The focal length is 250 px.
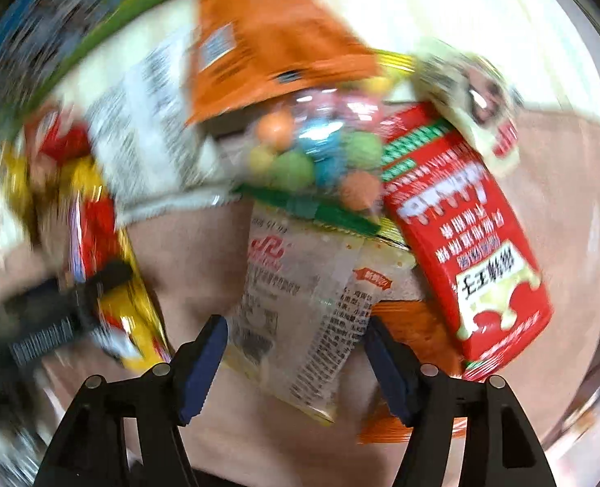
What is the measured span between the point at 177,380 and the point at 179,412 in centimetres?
1.5

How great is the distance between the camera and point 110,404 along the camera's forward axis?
0.169 ft

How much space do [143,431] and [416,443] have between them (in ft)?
0.225

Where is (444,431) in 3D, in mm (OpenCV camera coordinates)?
(37, 46, 41)

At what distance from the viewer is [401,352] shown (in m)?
0.082

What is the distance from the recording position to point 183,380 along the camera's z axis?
6.8cm

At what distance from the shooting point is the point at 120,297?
15.3 centimetres

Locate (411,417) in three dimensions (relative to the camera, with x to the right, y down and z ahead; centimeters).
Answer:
(3.4, 5.1, 5.6)

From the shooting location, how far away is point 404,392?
6.3 cm

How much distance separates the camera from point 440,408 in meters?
0.050

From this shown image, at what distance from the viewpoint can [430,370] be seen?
68 mm

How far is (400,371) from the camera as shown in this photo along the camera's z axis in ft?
0.235

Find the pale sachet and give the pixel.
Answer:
[300, 303]
